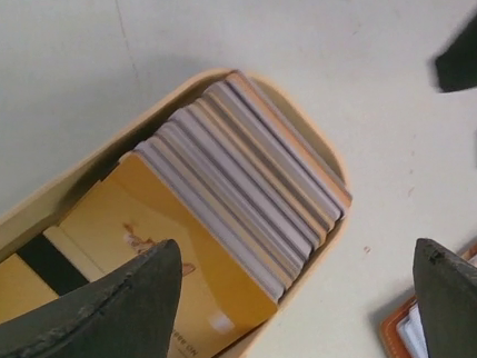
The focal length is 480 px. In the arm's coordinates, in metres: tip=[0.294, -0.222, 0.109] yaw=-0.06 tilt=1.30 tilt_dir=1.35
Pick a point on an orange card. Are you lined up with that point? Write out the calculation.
Orange card: at (133, 202)
Spot straight below the gripper: (232, 280)
Error right in the image: about -0.040 m
Error up in the image: about 0.029 m
Image right, in the arm's axes = (cos(yaw), sin(yaw)) = (cos(-0.06), sin(-0.06)) = (0.998, -0.060)
Image up, in the arm's axes = (-sin(yaw), cos(yaw)) = (0.060, 0.998)
Move = error right * image right + error up * image up = -0.040 * (0.998, -0.060) + 0.029 * (0.060, 0.998) = (-0.038, 0.031) m
Goal = tip + move = (0.294, -0.222) + (-0.038, 0.031) = (0.256, -0.191) m
Distance to move = sqrt((-0.038)^2 + 0.031^2) = 0.049 m
Lined up (within 0.02 m)? 0.049 >= 0.02, so no
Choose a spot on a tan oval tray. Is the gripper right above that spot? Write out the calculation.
Tan oval tray: at (17, 217)
Spot straight below the gripper: (232, 280)
Error right in the image: about -0.079 m
Error up in the image: about 0.017 m
Image right, in the arm's axes = (cos(yaw), sin(yaw)) = (cos(-0.06), sin(-0.06)) = (0.998, -0.060)
Image up, in the arm's axes = (-sin(yaw), cos(yaw)) = (0.060, 0.998)
Move = error right * image right + error up * image up = -0.079 * (0.998, -0.060) + 0.017 * (0.060, 0.998) = (-0.078, 0.022) m
Goal = tip + move = (0.294, -0.222) + (-0.078, 0.022) = (0.216, -0.200) m
Distance to move = sqrt((-0.078)^2 + 0.022^2) = 0.081 m
Lined up (within 0.02 m)? 0.081 >= 0.02, so no
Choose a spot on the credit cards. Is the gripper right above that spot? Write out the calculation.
Credit cards: at (250, 170)
Spot straight below the gripper: (232, 280)
Error right in the image: about 0.006 m
Error up in the image: about 0.049 m
Image right, in the arm's axes = (cos(yaw), sin(yaw)) = (cos(-0.06), sin(-0.06)) = (0.998, -0.060)
Image up, in the arm's axes = (-sin(yaw), cos(yaw)) = (0.060, 0.998)
Move = error right * image right + error up * image up = 0.006 * (0.998, -0.060) + 0.049 * (0.060, 0.998) = (0.009, 0.049) m
Goal = tip + move = (0.294, -0.222) + (0.009, 0.049) = (0.303, -0.173) m
Distance to move = sqrt(0.009^2 + 0.049^2) = 0.050 m
Lined up (within 0.02 m)? 0.050 >= 0.02, so no
